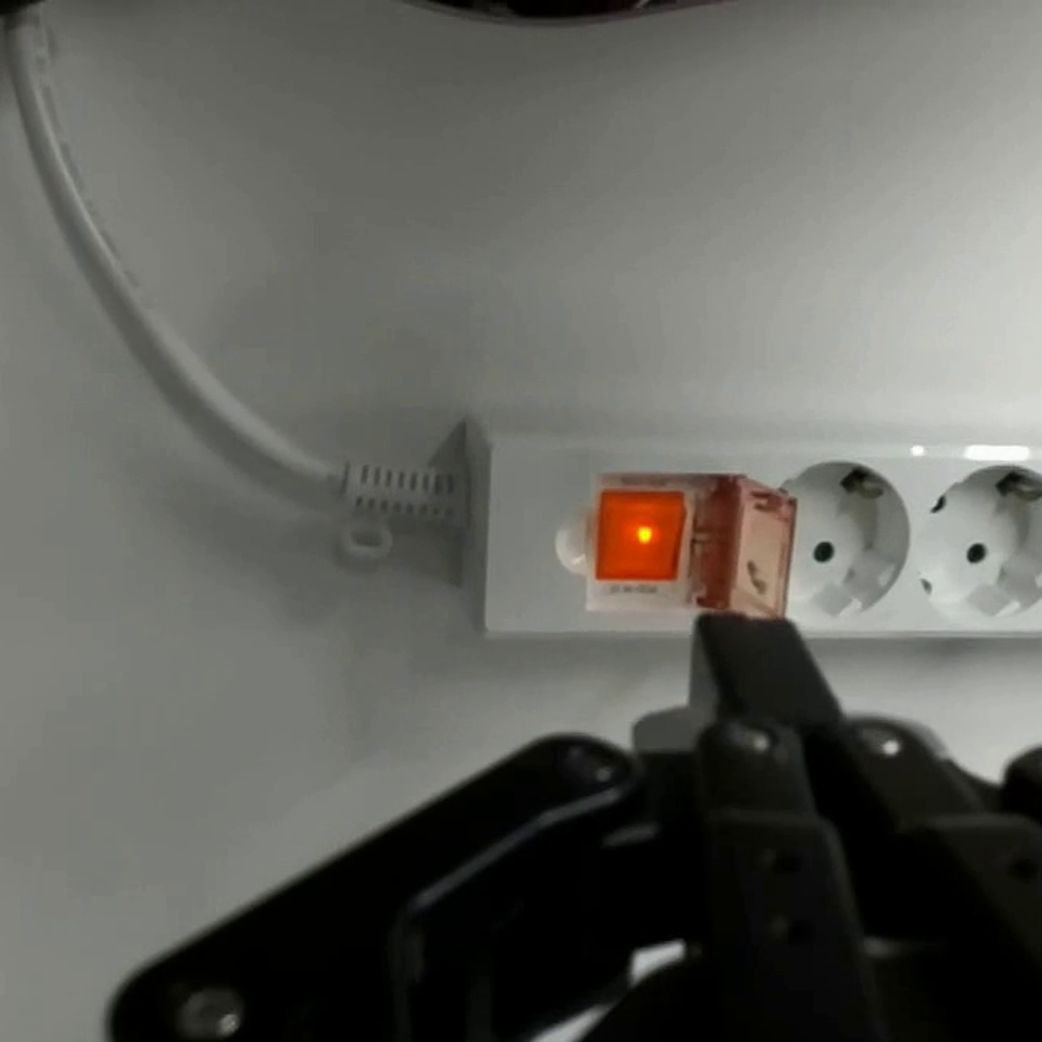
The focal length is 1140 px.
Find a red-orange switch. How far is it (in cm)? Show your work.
Pixel: (639, 515)
Edge pixels: (639, 580), (642, 490)
Size in the image = √((642 - 639)² + (580 - 490)²) = 90 px
True size ≈ 2.1 cm
Depth = focal length · true size / size in the image = 1140 · 2.1 / 90 = 26.6 cm
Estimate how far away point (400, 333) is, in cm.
28.0
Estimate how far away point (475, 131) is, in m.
0.271
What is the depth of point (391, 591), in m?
0.297
